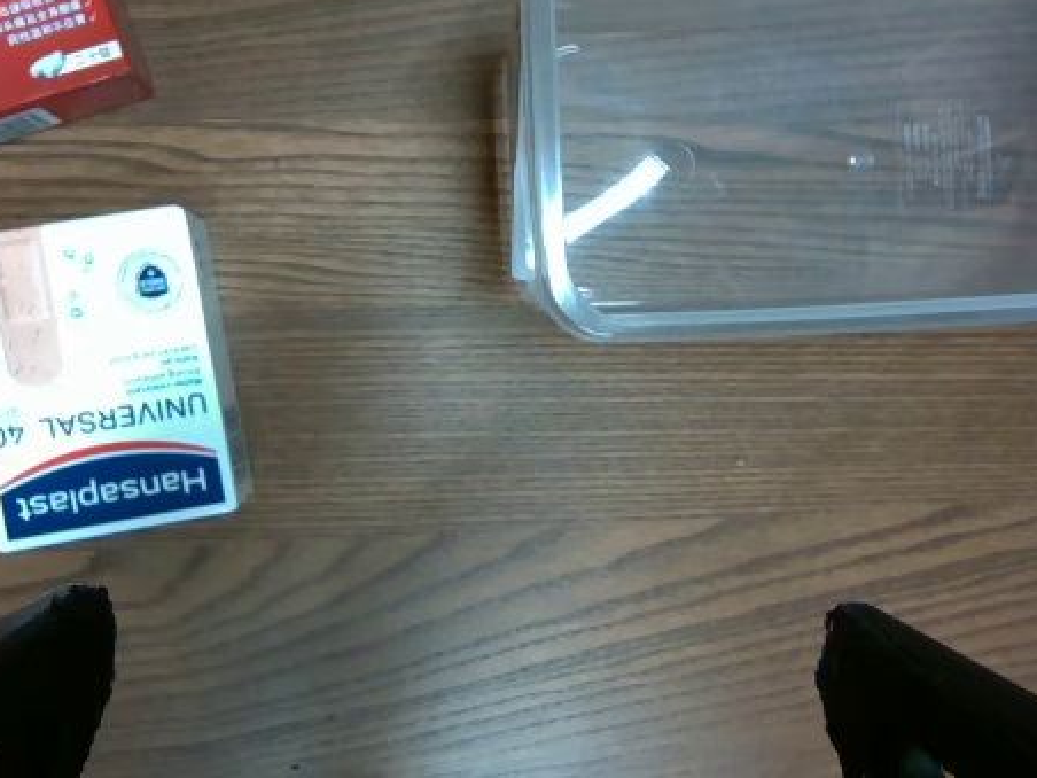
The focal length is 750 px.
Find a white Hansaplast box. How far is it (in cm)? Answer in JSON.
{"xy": [86, 310], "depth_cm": 24.9}
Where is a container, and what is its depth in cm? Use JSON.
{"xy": [836, 148], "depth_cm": 31.1}
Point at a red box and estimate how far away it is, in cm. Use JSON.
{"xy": [19, 58], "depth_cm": 24.9}
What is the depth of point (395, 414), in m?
0.296
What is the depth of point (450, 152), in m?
0.294
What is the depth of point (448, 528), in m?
0.300
